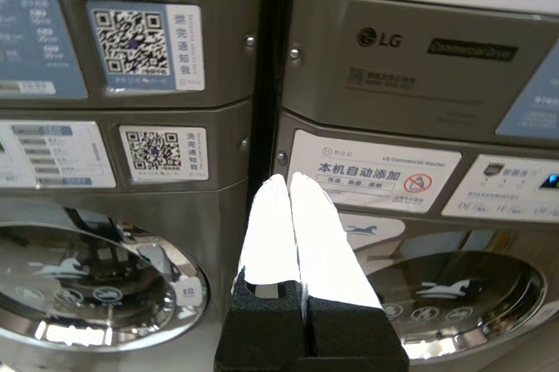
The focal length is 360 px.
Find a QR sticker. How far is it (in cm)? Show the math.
Pixel: (165, 150)
Edge pixels: (126, 154), (206, 151)
Apparent size = √((206 − 126)² + (154 − 151)²) = 80 px
Real size ≈ 10.0 cm
Distance from the camera = focal length × real size / apparent size = 360 × 10.0 / 80 = 45.0 cm
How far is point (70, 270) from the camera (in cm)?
66.0
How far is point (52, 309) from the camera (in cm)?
76.2
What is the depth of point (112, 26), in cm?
33.1
